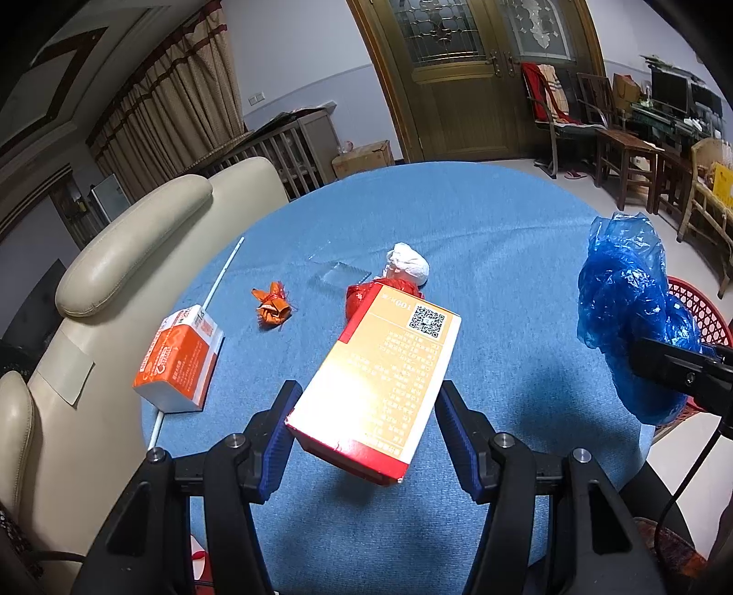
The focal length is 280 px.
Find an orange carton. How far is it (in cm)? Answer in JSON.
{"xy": [362, 414], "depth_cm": 8.0}
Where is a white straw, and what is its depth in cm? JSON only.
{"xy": [159, 420], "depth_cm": 30.3}
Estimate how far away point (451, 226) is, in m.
0.41
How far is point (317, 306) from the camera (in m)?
0.37
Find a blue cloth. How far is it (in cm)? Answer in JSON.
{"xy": [502, 238], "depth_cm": 35.3}
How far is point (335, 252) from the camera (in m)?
0.46
